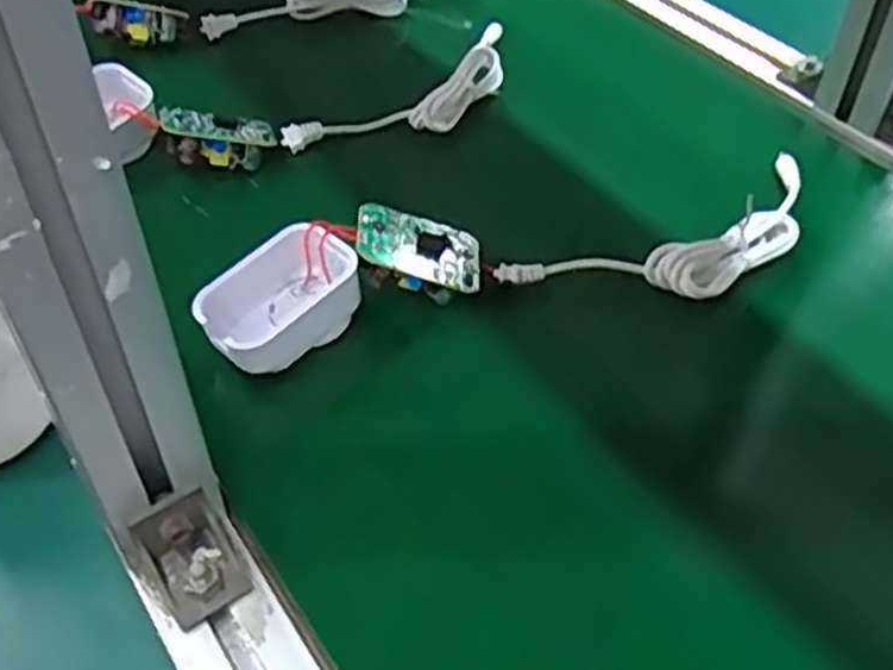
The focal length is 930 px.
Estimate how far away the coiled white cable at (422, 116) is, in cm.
55.6
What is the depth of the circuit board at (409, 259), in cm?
43.7
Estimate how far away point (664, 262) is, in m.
0.45
